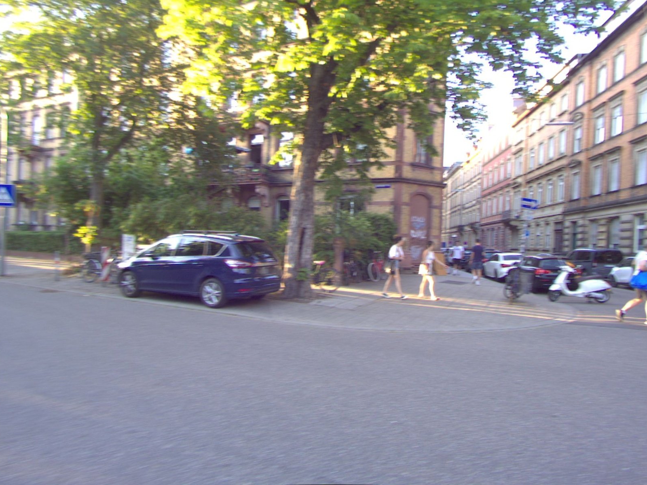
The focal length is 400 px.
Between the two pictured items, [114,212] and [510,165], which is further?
[510,165]

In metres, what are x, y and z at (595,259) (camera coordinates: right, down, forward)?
(14.68, 0.89, 21.06)

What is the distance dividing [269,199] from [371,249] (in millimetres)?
9736

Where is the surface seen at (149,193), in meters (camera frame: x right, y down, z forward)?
(-8.50, -2.28, 19.72)

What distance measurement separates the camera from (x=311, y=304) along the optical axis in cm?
963

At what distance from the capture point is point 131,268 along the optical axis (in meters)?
10.4

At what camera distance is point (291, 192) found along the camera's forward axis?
35.1 ft

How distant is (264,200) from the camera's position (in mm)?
23406

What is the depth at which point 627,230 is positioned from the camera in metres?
23.7

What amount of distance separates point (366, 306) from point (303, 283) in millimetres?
1996

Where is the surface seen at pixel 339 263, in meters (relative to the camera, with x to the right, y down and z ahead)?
(0.55, 0.70, 13.58)

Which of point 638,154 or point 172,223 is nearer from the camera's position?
point 172,223

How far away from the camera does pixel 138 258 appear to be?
33.8 feet

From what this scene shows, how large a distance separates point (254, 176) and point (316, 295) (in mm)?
14086

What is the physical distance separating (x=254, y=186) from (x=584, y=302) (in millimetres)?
16862

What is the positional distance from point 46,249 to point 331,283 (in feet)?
56.2

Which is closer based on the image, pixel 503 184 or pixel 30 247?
pixel 30 247

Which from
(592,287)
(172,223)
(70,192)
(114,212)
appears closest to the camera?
(592,287)

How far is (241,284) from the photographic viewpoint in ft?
29.4

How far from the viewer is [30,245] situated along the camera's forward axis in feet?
73.8

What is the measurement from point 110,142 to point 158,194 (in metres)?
5.12

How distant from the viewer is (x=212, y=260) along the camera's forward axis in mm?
9127

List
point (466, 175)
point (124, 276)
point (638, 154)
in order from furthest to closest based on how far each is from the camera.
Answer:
1. point (466, 175)
2. point (638, 154)
3. point (124, 276)
